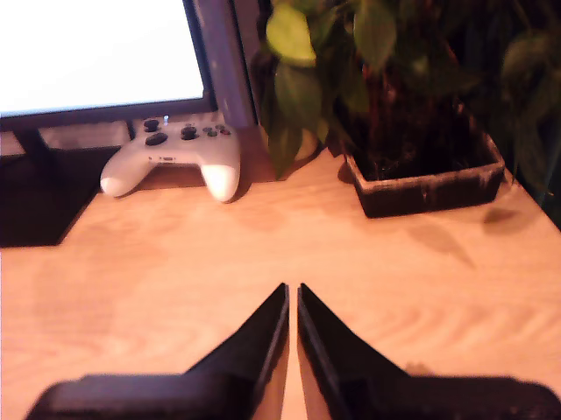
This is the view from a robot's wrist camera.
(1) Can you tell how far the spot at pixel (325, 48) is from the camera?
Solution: 32.5 centimeters
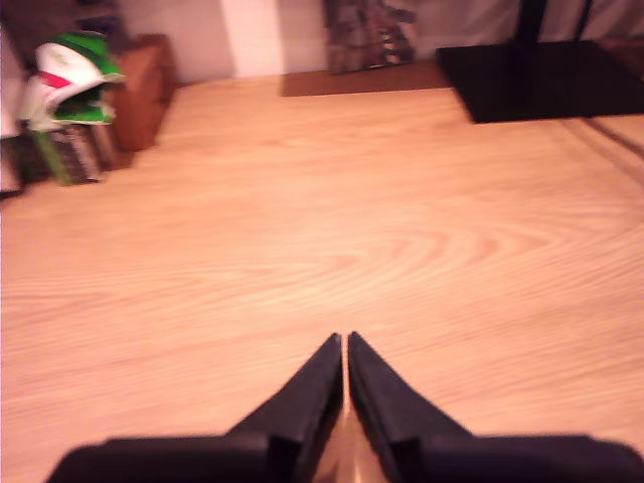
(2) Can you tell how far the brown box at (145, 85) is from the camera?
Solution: 40.2 centimeters
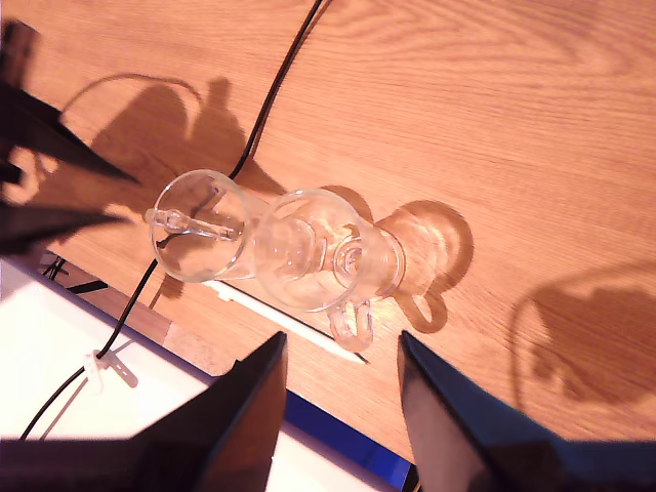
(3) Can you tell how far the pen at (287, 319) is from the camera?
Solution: 35.1 centimeters
